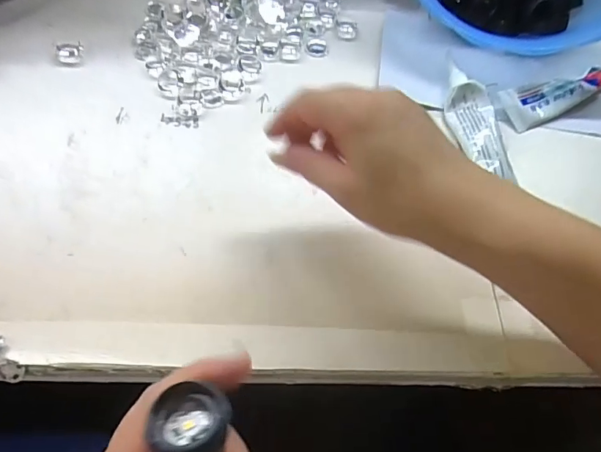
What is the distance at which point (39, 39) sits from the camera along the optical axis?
1.314 feet

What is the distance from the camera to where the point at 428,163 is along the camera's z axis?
228 millimetres

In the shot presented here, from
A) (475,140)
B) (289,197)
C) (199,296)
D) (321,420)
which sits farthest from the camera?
(321,420)

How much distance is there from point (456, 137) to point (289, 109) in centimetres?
17.0

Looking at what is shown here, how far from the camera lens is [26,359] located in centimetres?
26.1

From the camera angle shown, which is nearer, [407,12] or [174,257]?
[174,257]

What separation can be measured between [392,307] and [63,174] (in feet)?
0.811

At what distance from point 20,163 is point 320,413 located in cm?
43.1

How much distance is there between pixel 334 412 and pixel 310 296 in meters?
0.327

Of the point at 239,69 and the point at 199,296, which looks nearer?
the point at 199,296

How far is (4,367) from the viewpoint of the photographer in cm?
25.7

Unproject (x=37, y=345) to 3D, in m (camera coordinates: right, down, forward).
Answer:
(-0.152, 0.069, 0.266)

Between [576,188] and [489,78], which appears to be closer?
[576,188]

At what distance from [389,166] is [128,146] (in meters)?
0.213

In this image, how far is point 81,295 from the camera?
284 mm

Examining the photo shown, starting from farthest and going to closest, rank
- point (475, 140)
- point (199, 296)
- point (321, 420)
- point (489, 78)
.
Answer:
point (321, 420) > point (489, 78) > point (475, 140) > point (199, 296)

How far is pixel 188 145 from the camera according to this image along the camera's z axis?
35.2cm

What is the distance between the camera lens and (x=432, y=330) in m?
0.298

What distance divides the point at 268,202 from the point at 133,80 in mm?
163

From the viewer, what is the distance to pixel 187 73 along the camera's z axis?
381mm

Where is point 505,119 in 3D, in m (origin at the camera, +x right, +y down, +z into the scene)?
(0.172, -0.089, 0.385)

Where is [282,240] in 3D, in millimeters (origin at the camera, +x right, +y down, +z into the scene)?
(-12, 10, 308)

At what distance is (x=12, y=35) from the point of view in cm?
40.2
